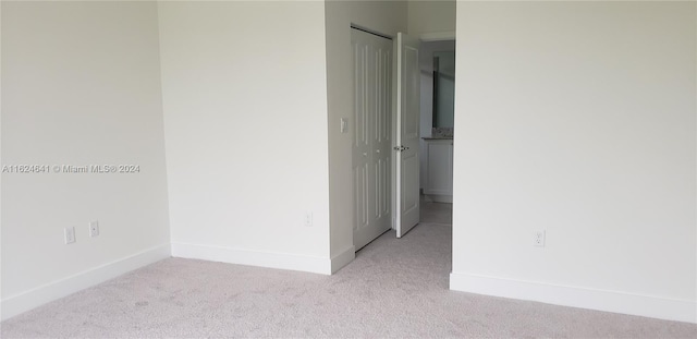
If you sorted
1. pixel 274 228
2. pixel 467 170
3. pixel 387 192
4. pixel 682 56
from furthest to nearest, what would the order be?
1. pixel 387 192
2. pixel 274 228
3. pixel 467 170
4. pixel 682 56

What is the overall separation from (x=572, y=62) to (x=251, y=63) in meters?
2.19

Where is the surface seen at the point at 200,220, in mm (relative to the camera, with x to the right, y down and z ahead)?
(-1192, 413, 4160)

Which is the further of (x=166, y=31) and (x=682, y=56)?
(x=166, y=31)

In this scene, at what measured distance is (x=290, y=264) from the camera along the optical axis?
12.7ft

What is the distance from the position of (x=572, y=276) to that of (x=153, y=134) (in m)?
3.18

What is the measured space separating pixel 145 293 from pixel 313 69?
1.89 meters

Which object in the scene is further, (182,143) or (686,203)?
(182,143)

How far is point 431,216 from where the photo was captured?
578cm

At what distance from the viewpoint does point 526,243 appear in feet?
10.5

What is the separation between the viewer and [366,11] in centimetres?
421

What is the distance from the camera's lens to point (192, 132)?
13.4ft

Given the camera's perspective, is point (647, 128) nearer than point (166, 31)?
Yes

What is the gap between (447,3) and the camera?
5.04 metres

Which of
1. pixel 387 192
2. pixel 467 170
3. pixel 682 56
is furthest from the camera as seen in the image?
pixel 387 192

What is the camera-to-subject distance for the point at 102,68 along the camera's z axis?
3.59m

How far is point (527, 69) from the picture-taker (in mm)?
3082

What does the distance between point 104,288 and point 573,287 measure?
3062 millimetres

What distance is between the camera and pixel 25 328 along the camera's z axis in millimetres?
2869

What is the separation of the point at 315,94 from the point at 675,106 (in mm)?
2196

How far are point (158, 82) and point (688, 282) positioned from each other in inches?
152

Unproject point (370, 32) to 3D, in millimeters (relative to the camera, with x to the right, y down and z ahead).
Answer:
(191, -1175, 4410)

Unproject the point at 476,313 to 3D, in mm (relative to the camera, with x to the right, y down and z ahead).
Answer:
(753, 846, 3031)
